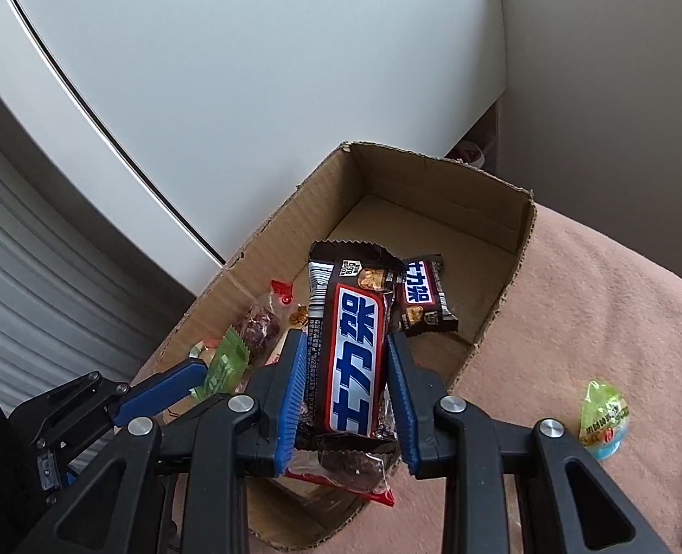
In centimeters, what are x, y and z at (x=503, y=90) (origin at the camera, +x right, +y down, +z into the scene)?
(33.2, -37.2, 54.1)

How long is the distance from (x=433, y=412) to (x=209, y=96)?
24.9cm

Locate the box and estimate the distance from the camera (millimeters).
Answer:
(519, 260), 165 millimeters

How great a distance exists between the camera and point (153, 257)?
0.784 ft

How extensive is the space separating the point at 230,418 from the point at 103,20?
23.6cm

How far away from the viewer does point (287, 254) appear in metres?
0.269

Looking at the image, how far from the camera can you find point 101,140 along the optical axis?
0.166m

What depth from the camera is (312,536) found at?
15.9cm

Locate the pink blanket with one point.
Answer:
[638, 325]

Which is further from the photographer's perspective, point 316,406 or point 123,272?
point 123,272

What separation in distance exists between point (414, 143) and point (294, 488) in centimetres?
42.1

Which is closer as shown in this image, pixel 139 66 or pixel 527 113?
pixel 139 66

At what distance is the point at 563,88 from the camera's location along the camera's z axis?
0.441m

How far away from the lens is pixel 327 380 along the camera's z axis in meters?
0.109

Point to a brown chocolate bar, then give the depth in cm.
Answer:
(351, 347), 11.3 cm

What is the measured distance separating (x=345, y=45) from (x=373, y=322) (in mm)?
284

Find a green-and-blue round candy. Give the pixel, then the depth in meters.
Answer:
(603, 415), 0.135 meters

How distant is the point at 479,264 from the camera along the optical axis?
0.773 ft

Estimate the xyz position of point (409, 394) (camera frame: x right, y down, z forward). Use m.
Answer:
(0.018, 0.032, 0.086)

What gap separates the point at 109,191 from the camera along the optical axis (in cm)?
18.7

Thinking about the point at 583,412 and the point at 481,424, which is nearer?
the point at 481,424
